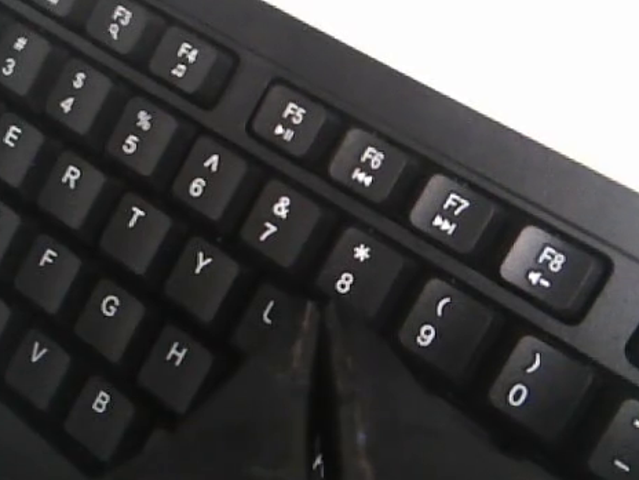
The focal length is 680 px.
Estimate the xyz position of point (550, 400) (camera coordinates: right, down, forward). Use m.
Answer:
(0.041, 0.028, 0.124)

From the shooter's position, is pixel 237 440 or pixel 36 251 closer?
pixel 237 440

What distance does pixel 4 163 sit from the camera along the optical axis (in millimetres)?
160

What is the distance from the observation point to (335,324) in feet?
0.34

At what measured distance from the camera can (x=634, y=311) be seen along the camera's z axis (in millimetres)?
123

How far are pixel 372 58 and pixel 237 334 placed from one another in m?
0.06

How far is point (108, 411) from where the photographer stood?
151mm

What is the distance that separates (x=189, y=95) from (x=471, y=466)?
10.6 cm

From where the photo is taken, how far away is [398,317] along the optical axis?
13.3cm

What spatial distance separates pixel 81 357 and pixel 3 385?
0.02 m

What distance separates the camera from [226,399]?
0.271 ft

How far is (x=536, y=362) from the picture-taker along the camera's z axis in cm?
12.5

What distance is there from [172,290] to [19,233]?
0.04 m

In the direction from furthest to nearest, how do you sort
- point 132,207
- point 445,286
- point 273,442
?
point 132,207 > point 445,286 > point 273,442

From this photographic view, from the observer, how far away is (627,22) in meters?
0.14

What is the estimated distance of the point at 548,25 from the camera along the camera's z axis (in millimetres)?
147

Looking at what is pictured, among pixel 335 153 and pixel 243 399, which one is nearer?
pixel 243 399

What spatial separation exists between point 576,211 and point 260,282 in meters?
0.06

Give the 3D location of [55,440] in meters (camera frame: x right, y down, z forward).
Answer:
(-0.059, 0.045, 0.156)

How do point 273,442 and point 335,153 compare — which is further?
point 335,153

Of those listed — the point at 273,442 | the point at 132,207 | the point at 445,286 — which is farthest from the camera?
the point at 132,207

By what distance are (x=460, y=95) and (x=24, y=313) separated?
11.2 centimetres

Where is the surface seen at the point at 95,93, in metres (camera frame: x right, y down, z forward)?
(-0.051, -0.033, 0.153)
